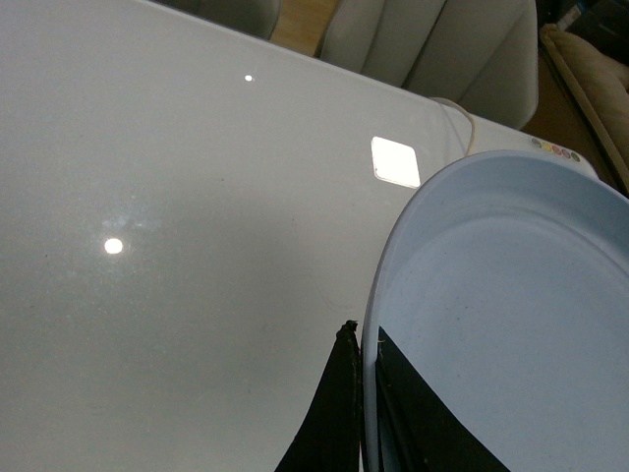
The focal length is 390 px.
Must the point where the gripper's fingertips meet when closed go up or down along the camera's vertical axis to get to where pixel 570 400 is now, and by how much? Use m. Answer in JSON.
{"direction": "down", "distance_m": 0.033}

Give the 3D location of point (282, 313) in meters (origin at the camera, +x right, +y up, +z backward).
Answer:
(-0.031, -0.069, -0.376)

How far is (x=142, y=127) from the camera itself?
1.386 ft

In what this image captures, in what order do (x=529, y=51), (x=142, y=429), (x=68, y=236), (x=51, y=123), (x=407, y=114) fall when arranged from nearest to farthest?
(x=142, y=429), (x=68, y=236), (x=51, y=123), (x=407, y=114), (x=529, y=51)

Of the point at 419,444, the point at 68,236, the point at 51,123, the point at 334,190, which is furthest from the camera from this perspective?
the point at 334,190

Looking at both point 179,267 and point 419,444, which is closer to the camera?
point 419,444

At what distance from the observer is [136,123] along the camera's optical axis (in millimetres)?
421

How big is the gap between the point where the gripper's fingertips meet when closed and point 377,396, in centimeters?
2.4

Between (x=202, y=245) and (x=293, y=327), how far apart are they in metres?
0.12

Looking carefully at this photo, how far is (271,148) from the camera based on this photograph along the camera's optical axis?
0.48 meters

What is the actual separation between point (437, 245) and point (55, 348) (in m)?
0.29

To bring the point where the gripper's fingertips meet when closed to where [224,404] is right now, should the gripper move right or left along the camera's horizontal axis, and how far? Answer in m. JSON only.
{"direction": "left", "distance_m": 0.082}

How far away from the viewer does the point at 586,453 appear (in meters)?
0.12

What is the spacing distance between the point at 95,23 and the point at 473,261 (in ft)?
1.75

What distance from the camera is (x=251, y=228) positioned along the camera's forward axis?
0.41 m

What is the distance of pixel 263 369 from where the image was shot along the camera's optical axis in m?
0.34

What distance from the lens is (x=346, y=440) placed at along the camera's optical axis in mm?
64

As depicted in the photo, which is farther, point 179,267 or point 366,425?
point 179,267

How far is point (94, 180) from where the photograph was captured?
14.57 inches

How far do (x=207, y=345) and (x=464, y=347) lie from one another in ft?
0.84

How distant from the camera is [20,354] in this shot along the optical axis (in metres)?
0.28

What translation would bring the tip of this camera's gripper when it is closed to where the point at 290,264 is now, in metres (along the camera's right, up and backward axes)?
(-0.034, -0.002, -0.306)

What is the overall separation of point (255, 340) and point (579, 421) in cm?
26.5

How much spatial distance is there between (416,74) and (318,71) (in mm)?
302

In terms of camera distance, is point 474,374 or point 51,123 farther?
point 51,123

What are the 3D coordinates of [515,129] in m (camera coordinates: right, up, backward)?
(0.413, 0.231, -0.801)

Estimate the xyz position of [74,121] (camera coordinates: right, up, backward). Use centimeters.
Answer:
(-24.4, 12.2, -39.3)
